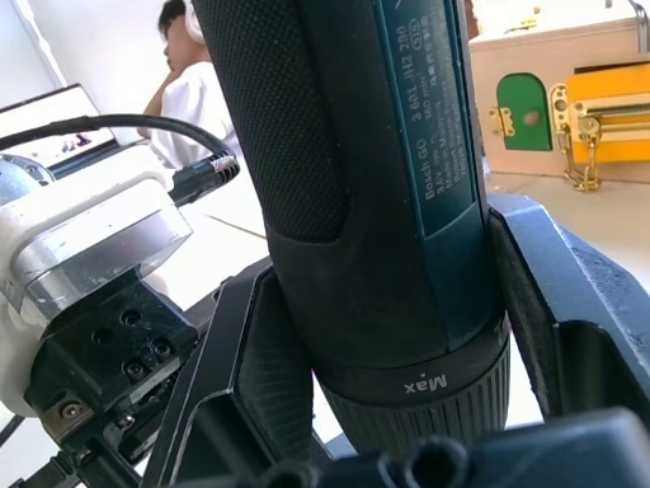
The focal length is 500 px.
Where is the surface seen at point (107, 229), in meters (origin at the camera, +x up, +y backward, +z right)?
(0.004, -0.126, -0.054)

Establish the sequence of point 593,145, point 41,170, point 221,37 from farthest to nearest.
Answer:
point 593,145 > point 41,170 > point 221,37

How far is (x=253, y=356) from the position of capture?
0.069m

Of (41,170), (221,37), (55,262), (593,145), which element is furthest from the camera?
(593,145)

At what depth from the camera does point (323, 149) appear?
0.198ft

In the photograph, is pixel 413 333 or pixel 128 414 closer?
pixel 413 333

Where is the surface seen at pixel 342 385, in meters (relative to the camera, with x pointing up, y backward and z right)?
(-0.024, -0.084, 0.003)

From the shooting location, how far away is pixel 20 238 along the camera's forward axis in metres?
0.112

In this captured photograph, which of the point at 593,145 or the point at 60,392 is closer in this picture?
the point at 60,392

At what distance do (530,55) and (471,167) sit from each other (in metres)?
0.398

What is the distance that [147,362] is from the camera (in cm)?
14.2

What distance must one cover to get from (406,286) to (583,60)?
1.282 ft

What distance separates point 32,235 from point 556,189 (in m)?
0.418

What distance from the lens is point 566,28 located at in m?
0.370

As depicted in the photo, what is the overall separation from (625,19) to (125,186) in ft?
1.201

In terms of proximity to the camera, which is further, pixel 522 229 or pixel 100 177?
pixel 100 177

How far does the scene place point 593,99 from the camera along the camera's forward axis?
1.237ft

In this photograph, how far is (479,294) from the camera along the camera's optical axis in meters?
0.076

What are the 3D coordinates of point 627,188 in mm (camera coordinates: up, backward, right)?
(45, -393, 249)

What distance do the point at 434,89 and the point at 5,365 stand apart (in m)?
0.139

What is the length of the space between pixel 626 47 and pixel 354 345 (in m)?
0.382

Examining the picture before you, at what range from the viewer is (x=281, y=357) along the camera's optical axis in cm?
7.7

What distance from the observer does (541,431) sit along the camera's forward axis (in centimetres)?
4.7
